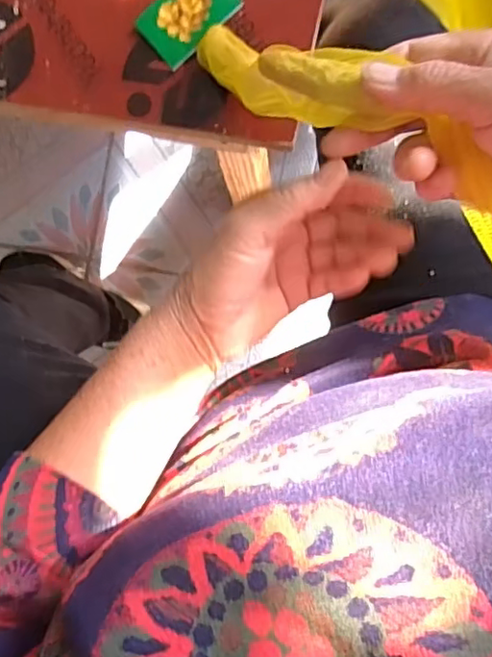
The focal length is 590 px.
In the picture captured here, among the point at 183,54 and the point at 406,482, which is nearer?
the point at 406,482

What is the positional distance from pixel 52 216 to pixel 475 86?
0.766 m

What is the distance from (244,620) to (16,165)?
901 millimetres

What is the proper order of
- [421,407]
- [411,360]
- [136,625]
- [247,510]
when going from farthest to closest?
[411,360], [421,407], [247,510], [136,625]

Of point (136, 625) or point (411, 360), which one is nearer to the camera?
point (136, 625)

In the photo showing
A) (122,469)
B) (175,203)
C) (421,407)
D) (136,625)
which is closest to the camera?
(136,625)

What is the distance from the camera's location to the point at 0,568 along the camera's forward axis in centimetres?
27.4

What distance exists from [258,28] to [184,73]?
2.17 inches

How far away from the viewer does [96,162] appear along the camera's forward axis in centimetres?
90.1

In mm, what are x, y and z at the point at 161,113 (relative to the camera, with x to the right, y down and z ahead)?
(-57, -141, 401)

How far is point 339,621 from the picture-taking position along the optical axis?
168 millimetres

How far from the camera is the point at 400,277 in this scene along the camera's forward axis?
44.8 centimetres

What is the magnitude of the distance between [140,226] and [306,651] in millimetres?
784

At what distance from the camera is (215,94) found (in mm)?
394

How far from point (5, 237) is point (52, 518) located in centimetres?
72.8

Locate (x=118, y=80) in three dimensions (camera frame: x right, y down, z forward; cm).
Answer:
(-8.6, -16.5, 40.5)

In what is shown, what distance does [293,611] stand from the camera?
0.573 feet

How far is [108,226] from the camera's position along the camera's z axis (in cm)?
89.8

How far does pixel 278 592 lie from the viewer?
6.99 inches

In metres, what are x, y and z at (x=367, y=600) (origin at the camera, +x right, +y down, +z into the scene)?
(0.035, 0.079, 0.169)

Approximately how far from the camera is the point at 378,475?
0.213 metres

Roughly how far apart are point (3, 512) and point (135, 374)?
9.7 centimetres

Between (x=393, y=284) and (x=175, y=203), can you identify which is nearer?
(x=393, y=284)
